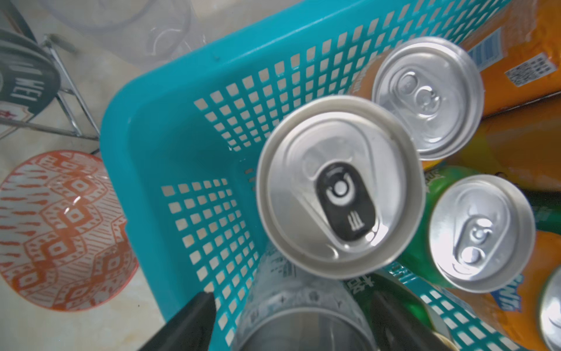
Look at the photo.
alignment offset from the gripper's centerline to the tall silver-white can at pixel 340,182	Right: 0.7 in, up: 2.4 in
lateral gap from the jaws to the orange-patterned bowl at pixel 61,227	Left: 8.2 in
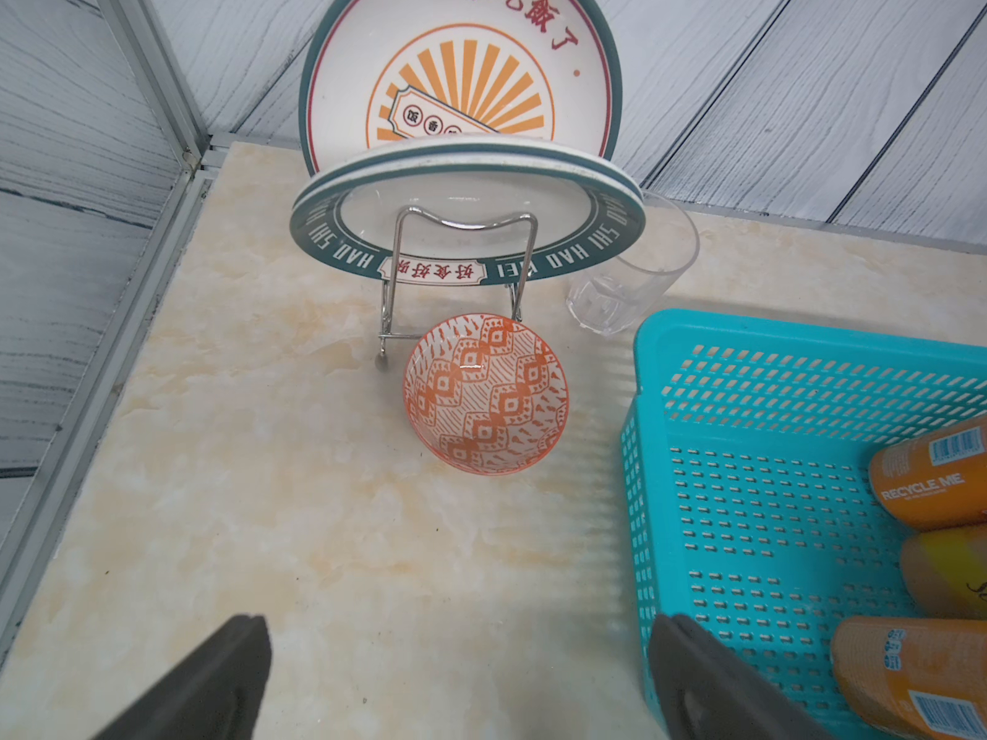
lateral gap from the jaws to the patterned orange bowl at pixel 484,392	Right: 1.2 in
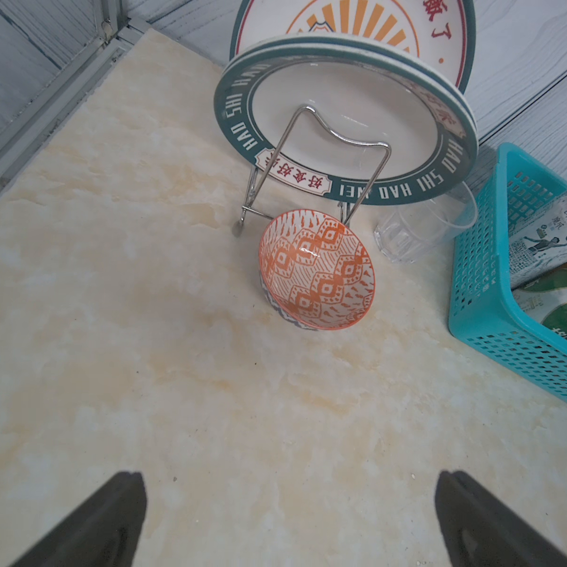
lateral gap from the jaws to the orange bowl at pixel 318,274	Right: 1.5 in
